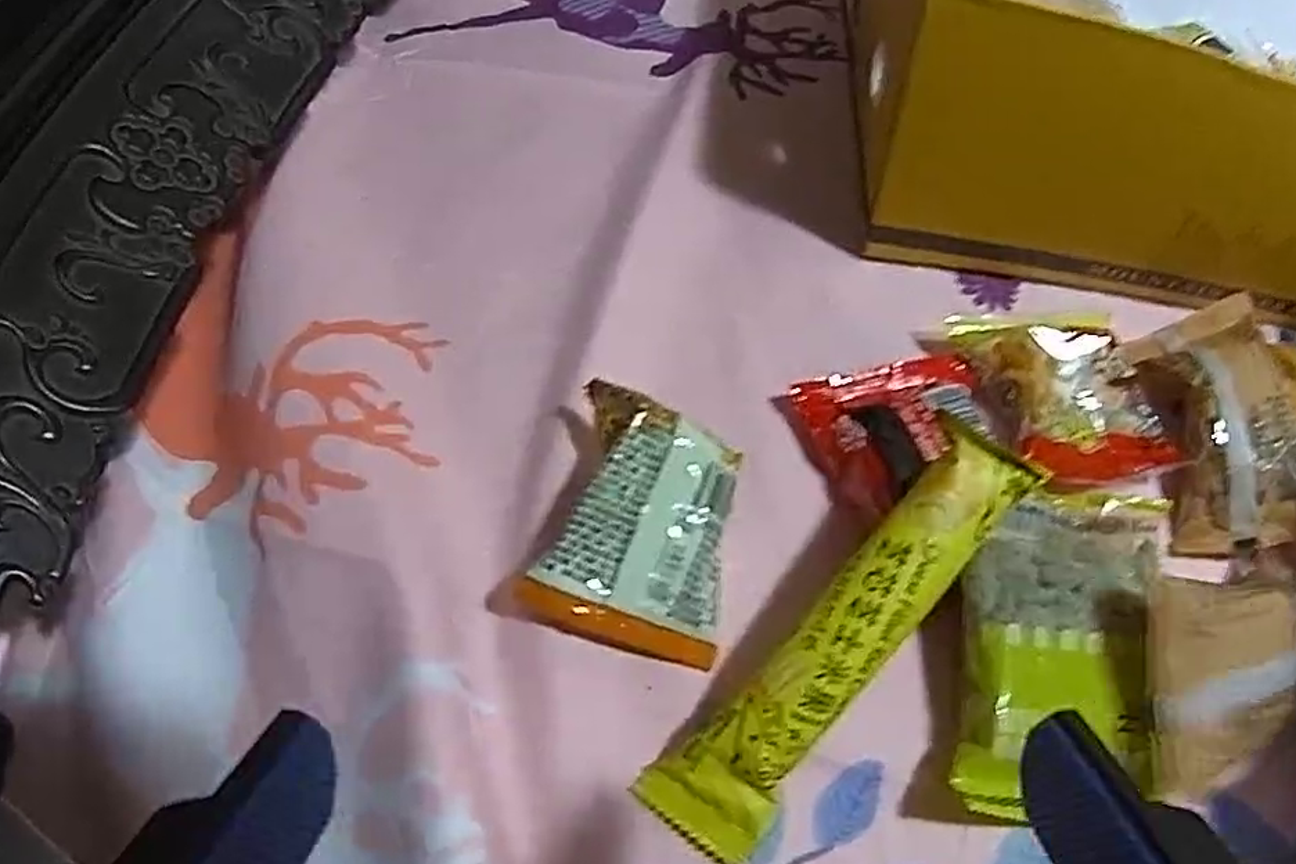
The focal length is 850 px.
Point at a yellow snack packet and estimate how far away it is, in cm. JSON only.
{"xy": [716, 783], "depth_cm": 21.6}
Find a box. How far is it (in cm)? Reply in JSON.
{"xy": [1032, 139], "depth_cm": 24.6}
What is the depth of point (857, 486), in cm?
25.5
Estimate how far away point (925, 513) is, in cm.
21.5
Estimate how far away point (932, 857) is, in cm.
21.5
